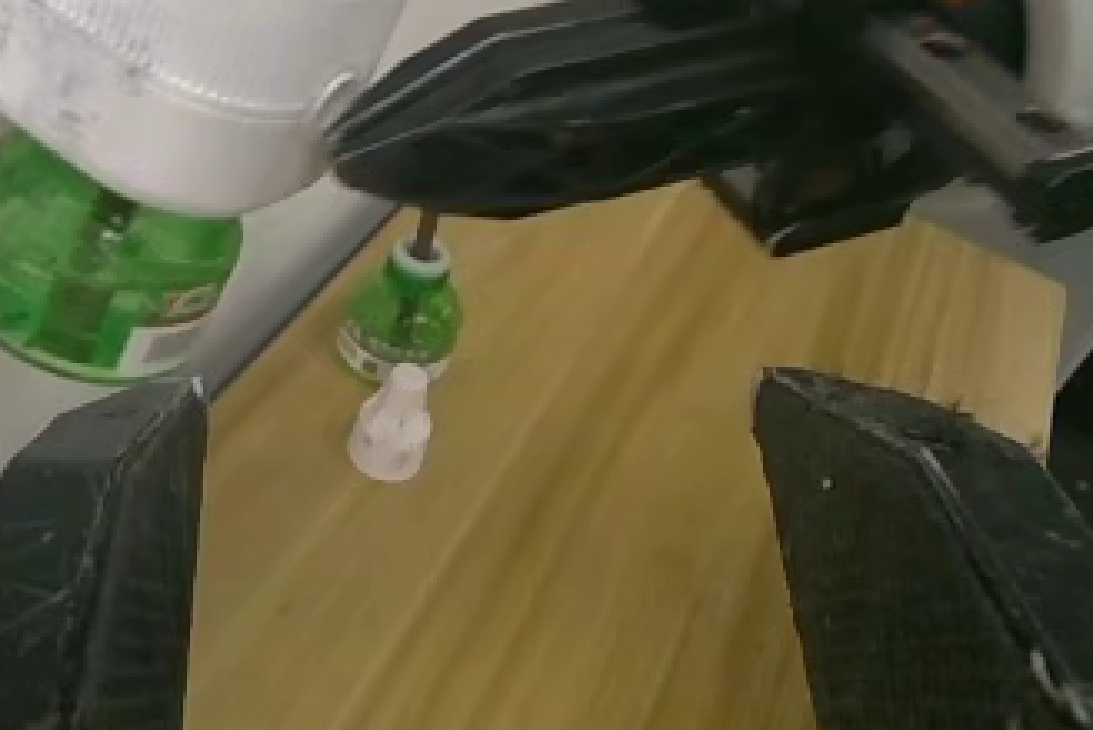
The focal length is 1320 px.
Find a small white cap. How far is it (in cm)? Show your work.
Pixel: (384, 425)
Edge pixels: (374, 479), (418, 367)
Apparent size = √((418 − 374)² + (479 − 367)²) = 120 px
Actual size ≈ 4.2 cm
Distance = focal length × actual size / apparent size = 1320 × 4.2 / 120 = 46.2 cm
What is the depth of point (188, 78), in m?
0.172
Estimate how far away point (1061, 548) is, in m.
0.069
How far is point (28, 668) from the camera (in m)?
0.064
